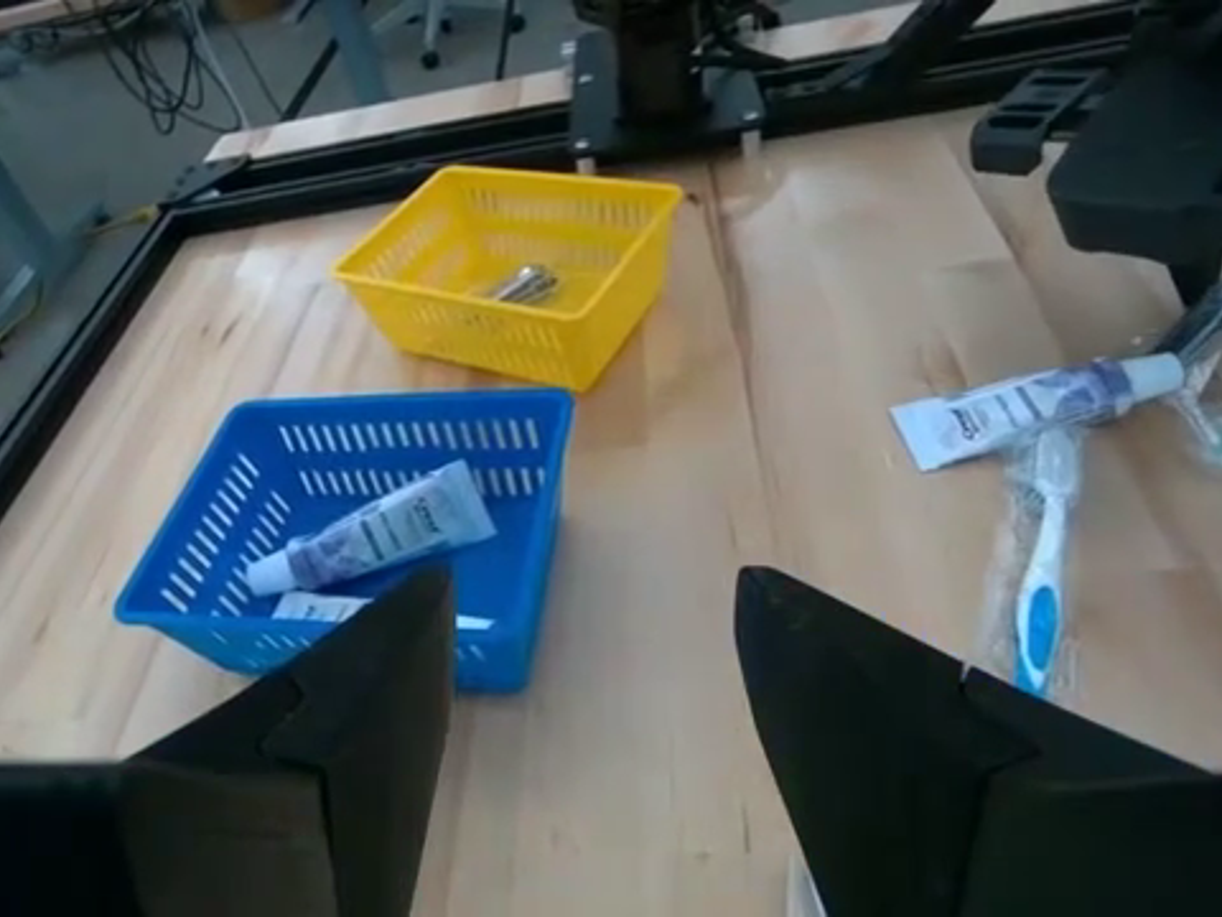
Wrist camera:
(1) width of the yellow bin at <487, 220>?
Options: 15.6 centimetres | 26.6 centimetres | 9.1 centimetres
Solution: 15.6 centimetres
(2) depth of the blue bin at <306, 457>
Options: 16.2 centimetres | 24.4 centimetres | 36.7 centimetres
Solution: 36.7 centimetres
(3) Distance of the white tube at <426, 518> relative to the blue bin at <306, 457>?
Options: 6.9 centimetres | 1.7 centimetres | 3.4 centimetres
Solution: 6.9 centimetres
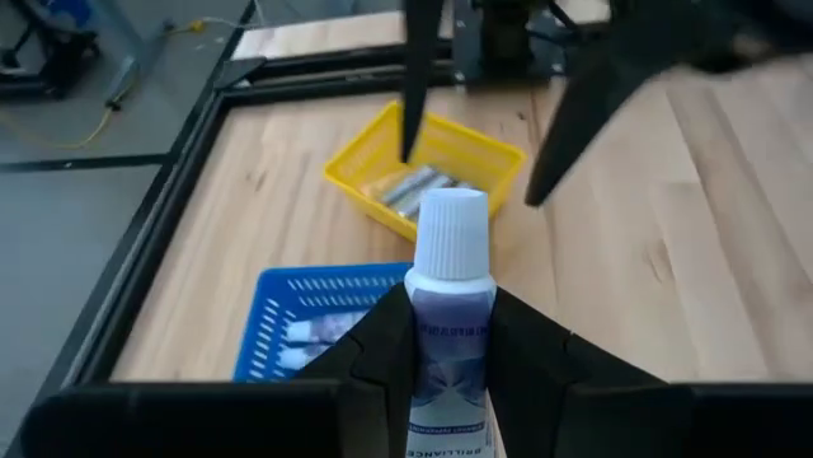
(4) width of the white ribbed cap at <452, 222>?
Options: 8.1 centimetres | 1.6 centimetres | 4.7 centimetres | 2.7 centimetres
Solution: 1.6 centimetres
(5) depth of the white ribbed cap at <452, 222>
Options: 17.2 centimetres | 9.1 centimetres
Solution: 9.1 centimetres
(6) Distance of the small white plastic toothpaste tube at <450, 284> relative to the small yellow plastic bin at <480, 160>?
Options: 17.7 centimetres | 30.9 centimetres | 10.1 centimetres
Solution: 30.9 centimetres
